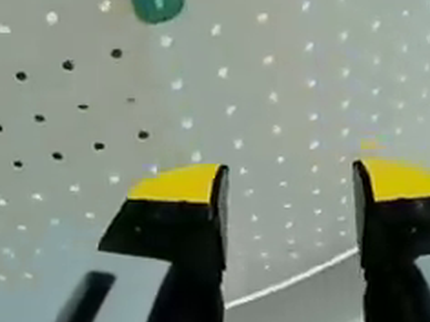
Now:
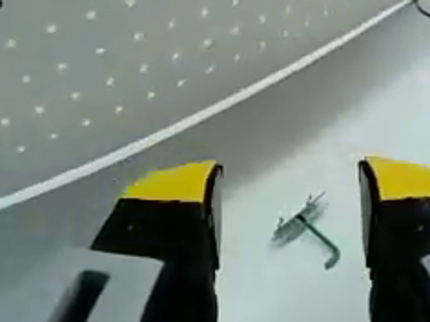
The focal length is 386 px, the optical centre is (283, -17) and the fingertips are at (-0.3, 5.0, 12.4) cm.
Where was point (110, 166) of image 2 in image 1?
[251, 297]
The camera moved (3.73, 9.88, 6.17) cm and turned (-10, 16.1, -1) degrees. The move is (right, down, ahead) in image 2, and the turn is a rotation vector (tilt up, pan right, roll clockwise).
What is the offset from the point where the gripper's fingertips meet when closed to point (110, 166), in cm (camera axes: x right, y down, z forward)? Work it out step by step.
Match in image 1: (251, 297)
Lens distortion: too large to triangulate
Estimated depth ≈ 24.5 cm
Right of the camera ≈ -13.0 cm
Down from the camera ≈ 13.7 cm
From the fingertips = (right, down, depth) − fingertips = (-13.0, 13.7, 24.5) − (-0.3, 5.0, 12.4) = (-12.7, 8.7, 12.1) cm
Is that point where the fingertips would close? no
